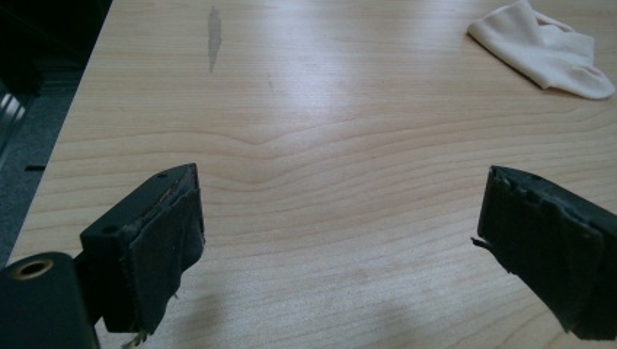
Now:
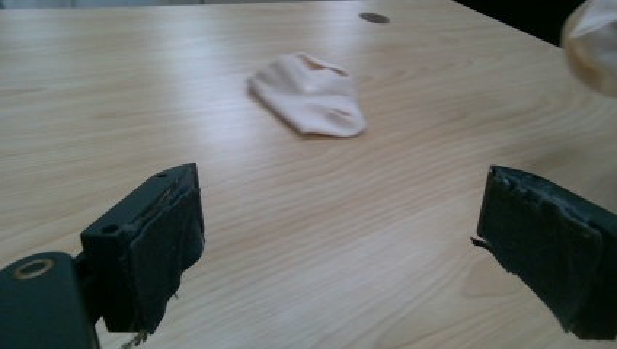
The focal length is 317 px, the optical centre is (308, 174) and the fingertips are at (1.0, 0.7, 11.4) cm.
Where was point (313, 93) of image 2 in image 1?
[550, 47]
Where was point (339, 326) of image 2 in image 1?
out of view
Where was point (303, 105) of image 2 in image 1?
[542, 58]
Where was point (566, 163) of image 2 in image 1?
out of view
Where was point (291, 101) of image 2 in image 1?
[527, 52]
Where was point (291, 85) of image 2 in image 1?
[528, 34]
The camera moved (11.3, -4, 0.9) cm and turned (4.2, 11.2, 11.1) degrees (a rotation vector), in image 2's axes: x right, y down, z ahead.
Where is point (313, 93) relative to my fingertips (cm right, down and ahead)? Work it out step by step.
Same point in image 1: (550, 47)
Lens distortion: small
Corrected for the turn = (550, 47) rotated by (-4.2, -11.2, -11.1) degrees = (437, 53)
Parallax in x = 437 - 313 = 124 px
Pixels from centre = 437 - 308 = 129 px
Depth = (focal length * move right - pixels from centre * move ahead) / parallax = (317 * 11.3 - 129 * 0.9) / 124 = (3582.1 - 116.1) / 124 = 3466 / 124 = 28.0 cm
Right of the camera = (x - centre x) * depth / focal length = (313 - 308) * 28.0 / 317 = 0.4 cm
Down from the camera = (y - centre y) * depth / focal length = (93 - 174) * 28.0 / 317 = -7.2 cm
From the fingertips = (right, down, depth) - fingertips = (0.4, -7.2, 28.0) - (1.0, 0.7, 11.4) = (-0.6, -7.9, 16.6) cm
Would the fingertips close on that exact spot? no
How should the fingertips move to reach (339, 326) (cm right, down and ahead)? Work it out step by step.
Same point in image 1: out of view, so can't triangulate
Estimated depth ~ 14.8 cm
Right of the camera = (x - centre x) * depth / focal length = (339 - 308) * 14.8 / 317 = 1.4 cm
Down from the camera = (y - centre y) * depth / focal length = (326 - 174) * 14.8 / 317 = 7.1 cm
From the fingertips = (right, down, depth) - fingertips = (1.4, 7.1, 14.8) - (1.0, 0.7, 11.4) = (0.4, 6.4, 3.4) cm
Would the fingertips close on that exact spot? no
